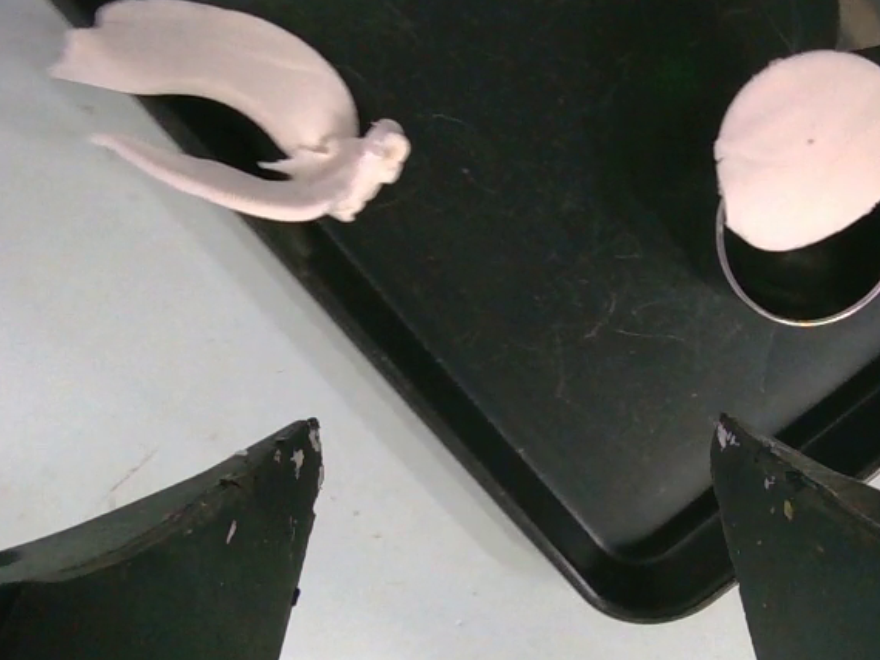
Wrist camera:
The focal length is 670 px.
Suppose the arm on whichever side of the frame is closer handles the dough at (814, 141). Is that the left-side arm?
no
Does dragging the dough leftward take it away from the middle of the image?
no
